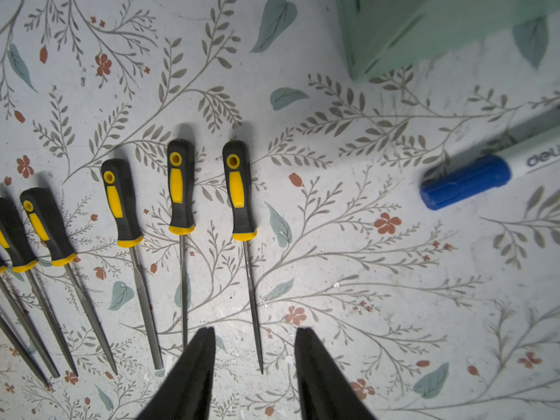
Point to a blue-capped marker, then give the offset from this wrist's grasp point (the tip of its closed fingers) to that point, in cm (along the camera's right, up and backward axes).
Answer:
(466, 182), offset (11.1, 6.3, -4.5)

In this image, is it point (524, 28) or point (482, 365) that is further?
point (482, 365)

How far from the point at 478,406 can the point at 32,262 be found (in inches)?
14.97

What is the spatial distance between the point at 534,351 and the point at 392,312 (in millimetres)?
91

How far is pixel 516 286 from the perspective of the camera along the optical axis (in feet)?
0.548

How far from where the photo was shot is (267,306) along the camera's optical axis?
0.187 m

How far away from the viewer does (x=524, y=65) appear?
5.41 inches

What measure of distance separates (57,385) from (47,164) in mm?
225

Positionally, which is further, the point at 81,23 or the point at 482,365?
the point at 482,365

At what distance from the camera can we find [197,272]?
0.186m

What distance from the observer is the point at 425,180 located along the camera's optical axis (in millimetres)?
155

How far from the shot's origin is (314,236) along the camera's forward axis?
0.170 metres

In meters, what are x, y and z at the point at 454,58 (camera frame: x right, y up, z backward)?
(0.095, 0.078, -0.138)

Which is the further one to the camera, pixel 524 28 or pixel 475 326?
pixel 475 326

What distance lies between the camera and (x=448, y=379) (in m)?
0.187

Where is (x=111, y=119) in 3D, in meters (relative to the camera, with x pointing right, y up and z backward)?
(-0.126, 0.063, -0.162)

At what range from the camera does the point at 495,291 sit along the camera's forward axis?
0.169 meters

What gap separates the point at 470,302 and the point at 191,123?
0.221 meters
